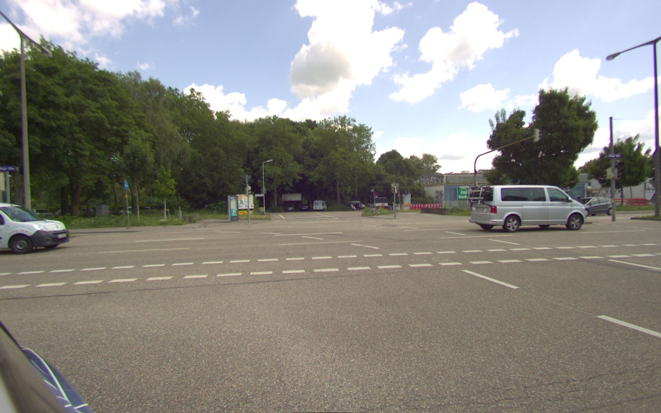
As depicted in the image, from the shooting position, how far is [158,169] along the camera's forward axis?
43.2 metres

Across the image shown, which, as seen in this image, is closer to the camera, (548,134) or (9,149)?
(9,149)

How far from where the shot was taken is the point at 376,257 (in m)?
8.71

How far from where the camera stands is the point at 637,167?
36.7 m

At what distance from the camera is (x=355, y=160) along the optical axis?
60.0 m

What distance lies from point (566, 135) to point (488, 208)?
23.3 meters

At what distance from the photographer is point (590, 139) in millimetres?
32430

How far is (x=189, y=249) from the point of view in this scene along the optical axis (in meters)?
11.4

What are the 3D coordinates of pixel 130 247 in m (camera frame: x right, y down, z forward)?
(-7.03, 1.49, 12.39)

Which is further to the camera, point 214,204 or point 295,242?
point 214,204

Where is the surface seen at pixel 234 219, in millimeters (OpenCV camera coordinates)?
(-8487, 1236, 31961)

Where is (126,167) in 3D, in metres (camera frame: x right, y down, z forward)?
(-16.12, -2.98, 27.89)

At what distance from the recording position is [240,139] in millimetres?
56438

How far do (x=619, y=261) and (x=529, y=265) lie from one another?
2073 mm

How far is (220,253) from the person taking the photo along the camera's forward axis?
399 inches

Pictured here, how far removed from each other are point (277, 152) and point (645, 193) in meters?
72.6

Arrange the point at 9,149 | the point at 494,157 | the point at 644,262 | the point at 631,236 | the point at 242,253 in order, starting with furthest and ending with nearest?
the point at 494,157, the point at 9,149, the point at 631,236, the point at 242,253, the point at 644,262

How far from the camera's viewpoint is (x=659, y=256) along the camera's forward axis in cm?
785

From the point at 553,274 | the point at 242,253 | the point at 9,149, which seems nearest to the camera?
the point at 553,274

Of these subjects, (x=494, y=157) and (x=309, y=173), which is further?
(x=309, y=173)

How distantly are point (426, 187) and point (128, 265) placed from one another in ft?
197

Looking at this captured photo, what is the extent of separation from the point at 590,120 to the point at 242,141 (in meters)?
45.9

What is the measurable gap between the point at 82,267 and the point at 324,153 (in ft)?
180
